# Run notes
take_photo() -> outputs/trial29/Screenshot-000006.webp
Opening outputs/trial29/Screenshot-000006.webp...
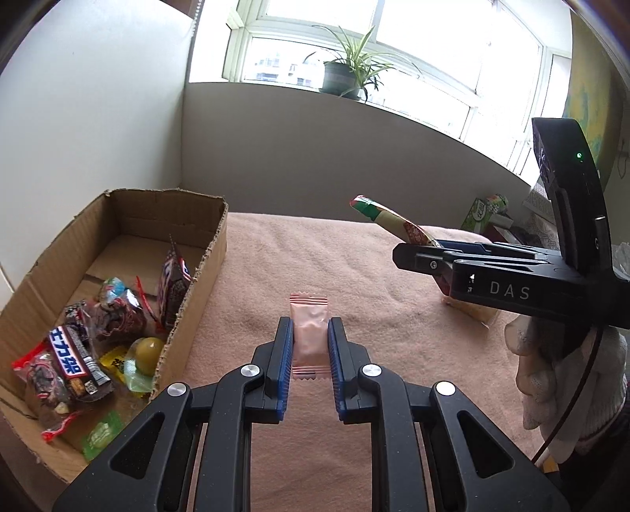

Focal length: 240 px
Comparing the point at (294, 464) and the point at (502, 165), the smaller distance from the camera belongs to the point at (294, 464).
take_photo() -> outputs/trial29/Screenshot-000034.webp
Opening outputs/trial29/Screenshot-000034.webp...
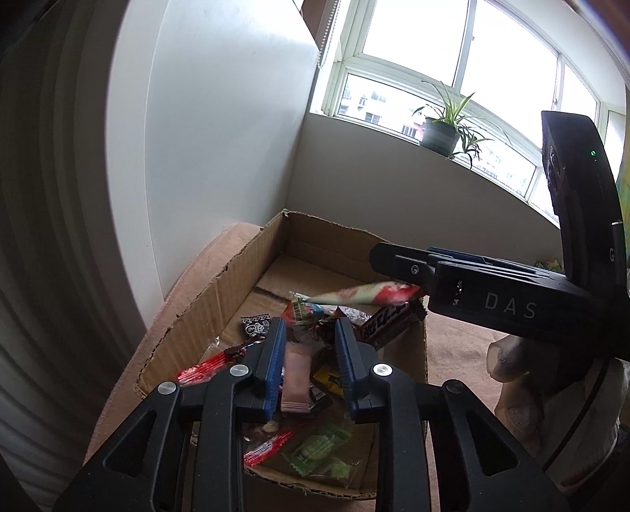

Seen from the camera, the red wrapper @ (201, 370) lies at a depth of 15.1 cm.
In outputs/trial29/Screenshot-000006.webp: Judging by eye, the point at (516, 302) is 7.8 cm from the camera.
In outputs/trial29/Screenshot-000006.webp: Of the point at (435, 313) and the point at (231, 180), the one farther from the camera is the point at (231, 180).
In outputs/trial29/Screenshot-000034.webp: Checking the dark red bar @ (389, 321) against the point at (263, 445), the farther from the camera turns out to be the dark red bar @ (389, 321).
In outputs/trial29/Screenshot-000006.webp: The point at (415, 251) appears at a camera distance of 15.4 cm.
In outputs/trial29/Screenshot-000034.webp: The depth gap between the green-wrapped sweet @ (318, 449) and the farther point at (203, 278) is 11.0 cm.
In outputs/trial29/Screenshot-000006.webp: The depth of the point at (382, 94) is 120.1 cm.
